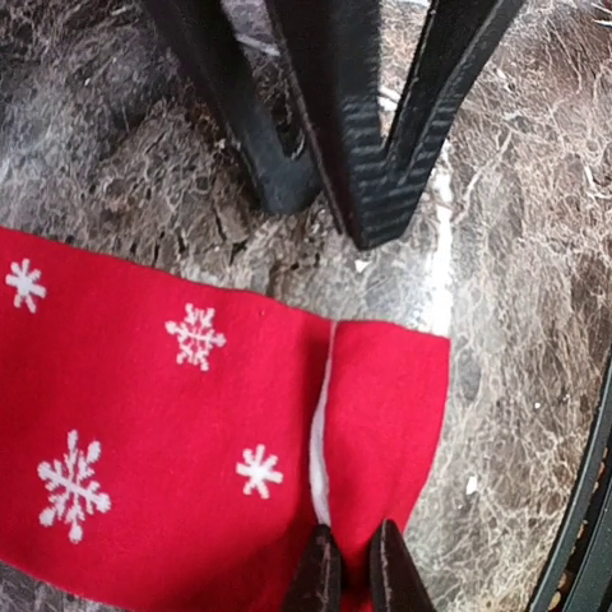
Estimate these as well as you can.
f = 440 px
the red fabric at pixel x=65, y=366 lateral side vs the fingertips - Left.
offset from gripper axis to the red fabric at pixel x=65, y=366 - Left by 67 mm / up by 36 mm.
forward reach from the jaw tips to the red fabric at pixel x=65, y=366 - 13 mm.
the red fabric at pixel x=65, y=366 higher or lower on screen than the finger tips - Higher.
